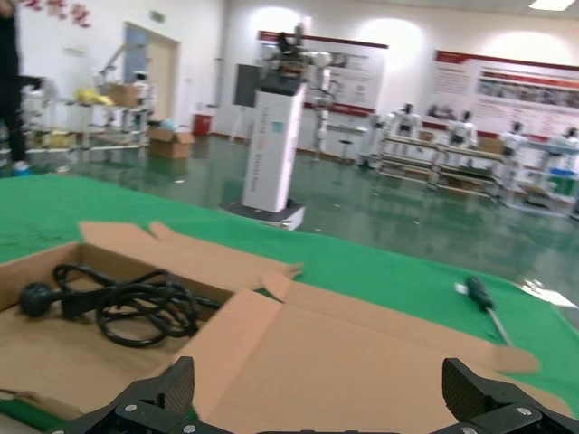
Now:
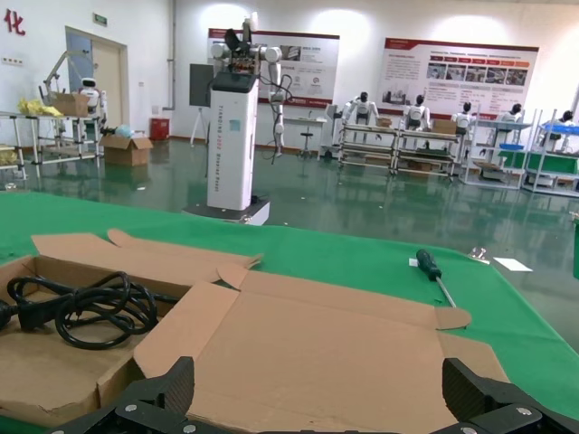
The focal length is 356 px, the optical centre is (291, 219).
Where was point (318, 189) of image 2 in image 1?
[353, 198]
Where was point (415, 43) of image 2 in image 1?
[467, 58]
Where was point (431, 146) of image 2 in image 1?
[475, 165]
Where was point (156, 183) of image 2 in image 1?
[194, 177]
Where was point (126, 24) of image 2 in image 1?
[180, 22]
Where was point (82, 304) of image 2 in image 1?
[123, 298]
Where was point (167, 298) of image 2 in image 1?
[209, 303]
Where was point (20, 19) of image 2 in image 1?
[85, 13]
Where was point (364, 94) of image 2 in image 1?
[408, 106]
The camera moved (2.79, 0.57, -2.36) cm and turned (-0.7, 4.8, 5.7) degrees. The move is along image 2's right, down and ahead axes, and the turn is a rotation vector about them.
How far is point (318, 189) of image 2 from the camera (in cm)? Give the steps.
Match in image 1: (353, 198)
Lens distortion: small
With the camera's turn undone = (353, 198) rotated by (0.7, -4.8, -5.7) degrees = (320, 189)
Shift in x = 320 - 318 = 2 px, too small to triangulate
Depth: about 467.1 cm
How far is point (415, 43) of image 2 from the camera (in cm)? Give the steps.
Match in image 1: (467, 58)
Lens distortion: small
With the camera's turn undone = (467, 58) rotated by (0.7, -4.8, -5.7) degrees = (416, 44)
Shift in x = 416 - 415 = 1 px, too small to triangulate
Depth: about 604.2 cm
